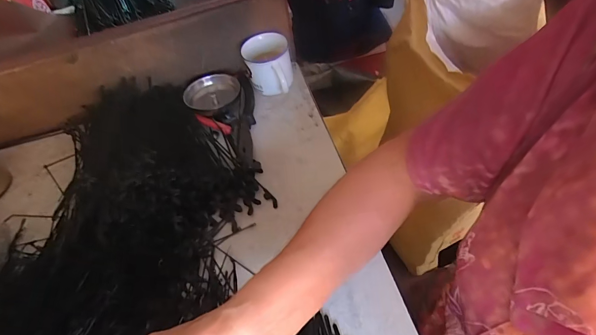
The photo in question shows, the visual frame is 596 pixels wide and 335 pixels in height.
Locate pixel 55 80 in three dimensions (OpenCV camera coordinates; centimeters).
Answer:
(-33.4, -12.0, 47.1)

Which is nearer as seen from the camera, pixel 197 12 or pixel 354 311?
pixel 354 311

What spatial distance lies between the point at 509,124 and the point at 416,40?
569 mm

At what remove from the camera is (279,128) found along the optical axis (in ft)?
1.54

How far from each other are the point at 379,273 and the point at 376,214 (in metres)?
0.07

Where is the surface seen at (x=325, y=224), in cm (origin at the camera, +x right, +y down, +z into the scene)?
(2.3, 4.7, 28.8)

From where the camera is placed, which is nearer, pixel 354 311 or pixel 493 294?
pixel 493 294

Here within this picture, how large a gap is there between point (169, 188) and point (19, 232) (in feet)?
0.71

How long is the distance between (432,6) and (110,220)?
30.76 inches

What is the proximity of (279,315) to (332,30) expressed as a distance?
0.83m

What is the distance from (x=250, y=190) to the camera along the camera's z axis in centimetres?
40.5

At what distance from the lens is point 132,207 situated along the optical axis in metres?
0.37

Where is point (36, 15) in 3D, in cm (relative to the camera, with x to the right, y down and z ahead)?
(-55.5, -32.3, 72.5)

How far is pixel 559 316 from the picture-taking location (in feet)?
0.61

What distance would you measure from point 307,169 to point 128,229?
0.20m

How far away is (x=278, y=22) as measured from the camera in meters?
0.51

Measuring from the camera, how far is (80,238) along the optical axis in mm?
356

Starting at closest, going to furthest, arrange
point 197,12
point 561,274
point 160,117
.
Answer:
point 561,274, point 197,12, point 160,117

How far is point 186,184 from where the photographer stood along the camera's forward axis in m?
0.39

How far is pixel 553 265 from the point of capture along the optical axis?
0.19 metres

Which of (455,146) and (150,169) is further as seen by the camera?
(150,169)

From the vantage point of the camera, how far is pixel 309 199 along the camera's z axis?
1.277 feet

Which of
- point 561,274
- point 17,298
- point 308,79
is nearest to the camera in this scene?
point 561,274
